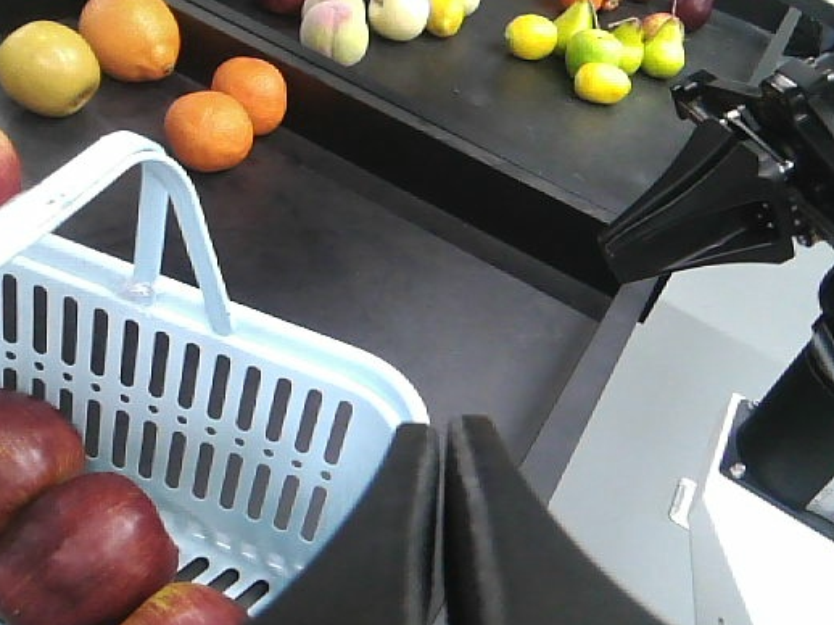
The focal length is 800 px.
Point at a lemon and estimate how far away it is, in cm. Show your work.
Position in the image: (45, 65)
Edges: (15, 100), (80, 35)
Apparent span = sqrt((80 - 15)^2 + (100 - 35)^2) = 92 px
Real span: about 8.0 cm
Depth = focal length * real span / apparent span = 800 * 8.0 / 92 = 69.6 cm
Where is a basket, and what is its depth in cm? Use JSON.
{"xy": [253, 421], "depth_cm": 42.9}
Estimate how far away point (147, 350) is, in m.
0.422
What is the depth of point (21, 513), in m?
0.406
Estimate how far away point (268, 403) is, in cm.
42.1
